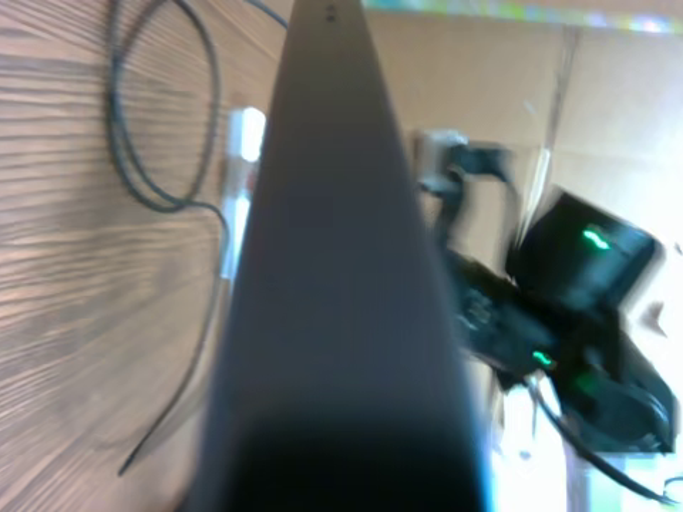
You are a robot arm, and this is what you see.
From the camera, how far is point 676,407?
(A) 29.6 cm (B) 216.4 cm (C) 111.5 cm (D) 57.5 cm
A
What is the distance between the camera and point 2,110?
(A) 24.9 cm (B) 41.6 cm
A
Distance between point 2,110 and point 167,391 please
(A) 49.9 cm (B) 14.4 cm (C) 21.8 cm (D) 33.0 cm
D
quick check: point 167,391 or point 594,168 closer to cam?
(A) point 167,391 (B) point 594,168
A
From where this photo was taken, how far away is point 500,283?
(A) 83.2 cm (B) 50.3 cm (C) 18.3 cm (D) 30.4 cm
D
